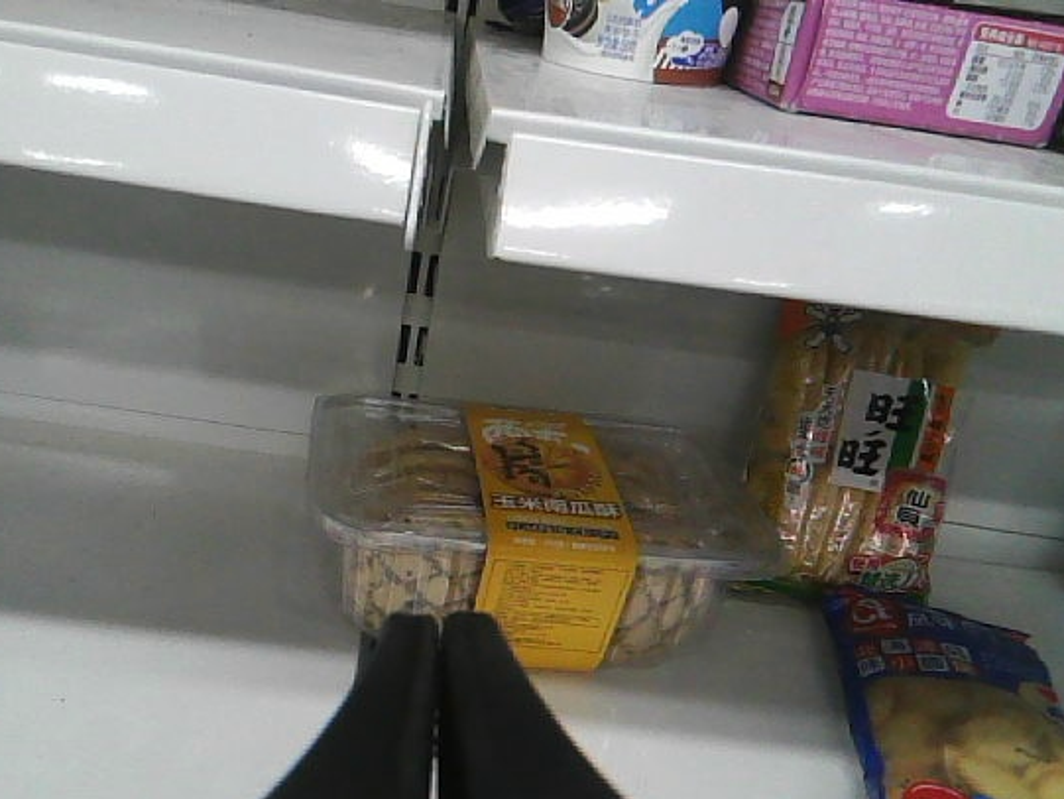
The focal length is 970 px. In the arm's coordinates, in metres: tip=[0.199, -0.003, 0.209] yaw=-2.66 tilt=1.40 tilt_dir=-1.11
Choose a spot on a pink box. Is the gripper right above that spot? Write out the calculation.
Pink box: at (927, 67)
Where the gripper would land: below the picture
Offset right in the picture ≈ 0.143 m
Offset up in the picture ≈ 0.226 m
Picture right, in the arm's axes = (cos(yaw), sin(yaw)) = (cos(-2.66), sin(-2.66)) = (-0.886, -0.463)
Picture up, in the arm's axes = (-sin(yaw), cos(yaw)) = (0.463, -0.886)
Move = offset right × picture right + offset up × picture up = 0.143 × (-0.886, -0.463) + 0.226 × (0.463, -0.886) = (-0.022, -0.266) m
New position = tip + move = (0.199, -0.003) + (-0.022, -0.266) = (0.177, -0.269) m
Length of the move = √((-0.022)² + (-0.266)²) = 0.267 m
Lined up (within 0.02 m)? 0.267 ≥ 0.02, so no
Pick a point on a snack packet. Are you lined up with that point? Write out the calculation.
Snack packet: at (962, 737)
Where the gripper would land: below the picture
Offset right in the picture ≈ 0.282 m
Offset up in the picture ≈ 0.229 m
Picture right, in the arm's axes = (cos(yaw), sin(yaw)) = (cos(-2.66), sin(-2.66)) = (-0.886, -0.463)
Picture up, in the arm's axes = (-sin(yaw), cos(yaw)) = (0.463, -0.886)
Move = offset right × picture right + offset up × picture up = 0.282 × (-0.886, -0.463) + 0.229 × (0.463, -0.886) = (-0.144, -0.333) m
New position = tip + move = (0.199, -0.003) + (-0.144, -0.333) = (0.055, -0.336) m
Length of the move = √((-0.144)² + (-0.333)²) = 0.363 m
Lined up (within 0.02 m)? 0.363 ≥ 0.02, so no
